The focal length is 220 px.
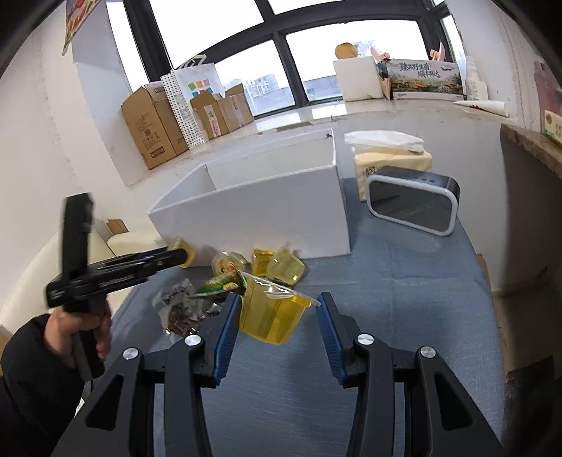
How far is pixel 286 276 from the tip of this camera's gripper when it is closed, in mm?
123

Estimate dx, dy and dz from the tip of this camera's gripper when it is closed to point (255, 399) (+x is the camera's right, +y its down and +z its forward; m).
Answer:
(-0.020, 0.106, 0.030)

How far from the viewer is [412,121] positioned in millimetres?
363

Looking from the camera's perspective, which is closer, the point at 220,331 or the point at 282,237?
the point at 220,331

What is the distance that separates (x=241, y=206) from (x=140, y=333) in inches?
9.70

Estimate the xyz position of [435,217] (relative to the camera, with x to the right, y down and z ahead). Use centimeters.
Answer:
(20.5, -3.3, 22.3)

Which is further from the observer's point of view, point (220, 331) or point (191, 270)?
point (191, 270)

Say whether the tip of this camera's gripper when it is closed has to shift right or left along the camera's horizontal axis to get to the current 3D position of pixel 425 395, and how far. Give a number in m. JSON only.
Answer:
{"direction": "right", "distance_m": 0.046}

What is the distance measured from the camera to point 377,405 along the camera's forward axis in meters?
0.043

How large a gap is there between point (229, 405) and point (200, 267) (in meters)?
0.234

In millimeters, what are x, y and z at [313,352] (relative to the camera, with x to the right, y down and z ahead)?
(35, 102, 184)

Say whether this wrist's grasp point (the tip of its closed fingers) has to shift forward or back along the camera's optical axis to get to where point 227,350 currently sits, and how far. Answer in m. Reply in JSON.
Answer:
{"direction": "back", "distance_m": 0.048}

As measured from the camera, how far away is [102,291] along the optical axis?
0.150 metres

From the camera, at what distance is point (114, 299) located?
804 mm

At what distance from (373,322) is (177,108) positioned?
1032 millimetres

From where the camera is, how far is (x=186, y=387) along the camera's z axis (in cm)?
5.0

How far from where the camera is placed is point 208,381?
2.44 inches

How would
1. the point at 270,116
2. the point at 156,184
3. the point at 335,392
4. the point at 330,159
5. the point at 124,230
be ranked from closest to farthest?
the point at 335,392 < the point at 330,159 < the point at 156,184 < the point at 270,116 < the point at 124,230

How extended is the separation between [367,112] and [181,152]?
789mm

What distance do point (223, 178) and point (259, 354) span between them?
378mm

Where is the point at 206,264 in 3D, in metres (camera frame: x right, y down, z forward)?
(-0.114, 0.034, 0.339)

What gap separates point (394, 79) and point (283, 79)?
560 millimetres

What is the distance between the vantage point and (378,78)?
558mm

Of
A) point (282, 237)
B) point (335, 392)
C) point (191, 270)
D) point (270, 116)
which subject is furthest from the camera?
point (270, 116)

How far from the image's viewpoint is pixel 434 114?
32.7 cm

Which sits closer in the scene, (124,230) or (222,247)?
(222,247)

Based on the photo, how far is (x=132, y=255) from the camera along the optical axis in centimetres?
24.9
